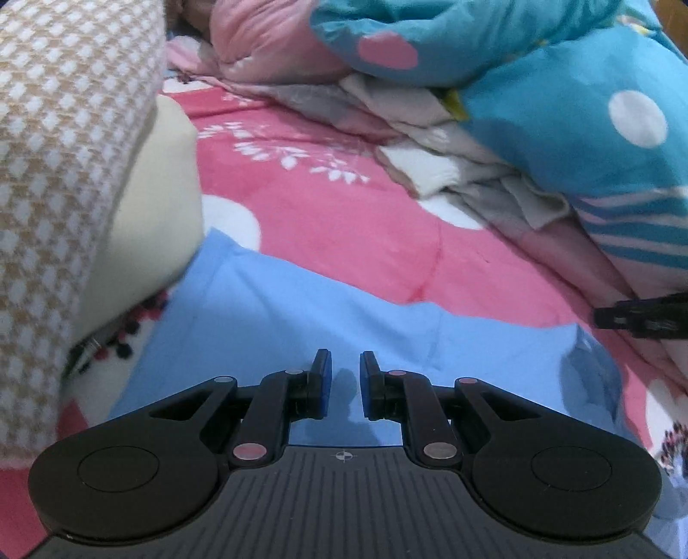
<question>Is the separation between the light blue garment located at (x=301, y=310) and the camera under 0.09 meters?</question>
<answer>no</answer>
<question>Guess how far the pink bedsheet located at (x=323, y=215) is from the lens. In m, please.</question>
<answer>0.236</answer>
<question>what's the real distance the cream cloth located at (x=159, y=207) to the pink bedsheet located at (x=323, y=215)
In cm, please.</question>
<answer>12.1</answer>
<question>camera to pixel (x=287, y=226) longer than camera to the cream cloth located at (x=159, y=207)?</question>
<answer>yes</answer>
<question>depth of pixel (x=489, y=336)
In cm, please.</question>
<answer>19.8</answer>
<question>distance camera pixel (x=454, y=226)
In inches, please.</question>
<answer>10.7</answer>
